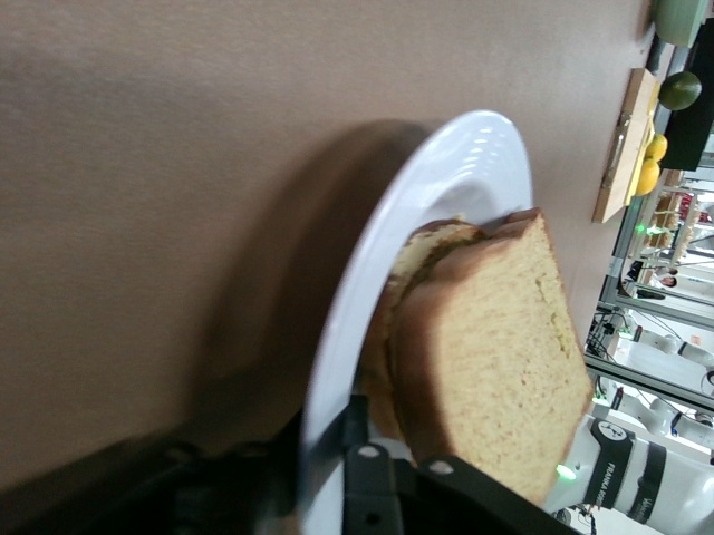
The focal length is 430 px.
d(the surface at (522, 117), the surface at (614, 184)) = 513 mm.
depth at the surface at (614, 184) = 717 mm.
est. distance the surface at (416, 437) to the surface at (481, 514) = 72 mm.
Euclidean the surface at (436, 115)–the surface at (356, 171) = 66 mm.
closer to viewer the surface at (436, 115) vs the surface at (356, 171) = The surface at (356, 171).
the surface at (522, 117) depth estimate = 308 mm.
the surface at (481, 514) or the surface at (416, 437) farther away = The surface at (416, 437).
